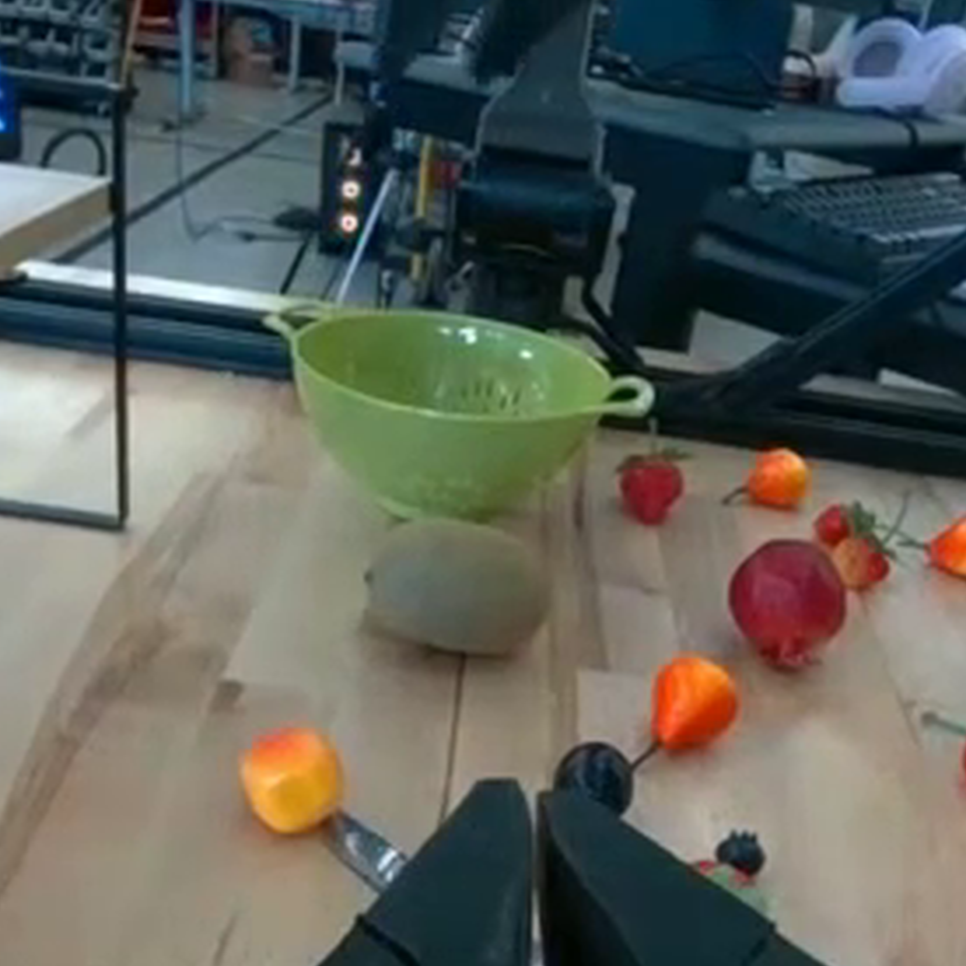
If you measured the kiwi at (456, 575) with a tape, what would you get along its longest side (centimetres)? 6.9
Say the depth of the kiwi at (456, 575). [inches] 16.8
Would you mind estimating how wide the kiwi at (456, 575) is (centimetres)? 4.9
